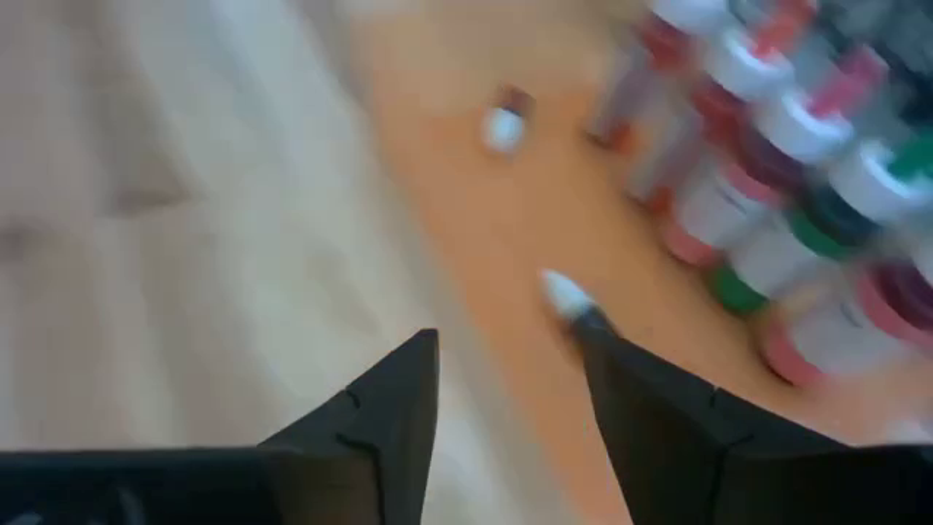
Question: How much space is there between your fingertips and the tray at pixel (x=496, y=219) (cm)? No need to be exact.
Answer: roughly 15 cm

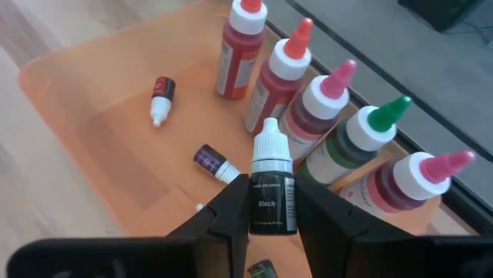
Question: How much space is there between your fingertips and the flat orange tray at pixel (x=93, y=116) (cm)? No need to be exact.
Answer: roughly 19 cm

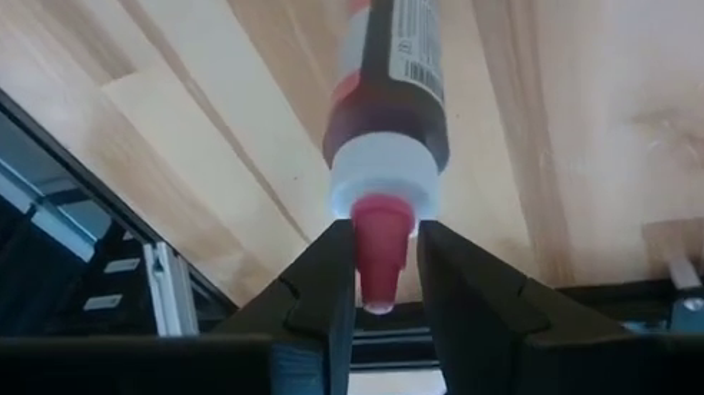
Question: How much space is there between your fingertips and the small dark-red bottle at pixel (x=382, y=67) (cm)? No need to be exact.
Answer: roughly 5 cm

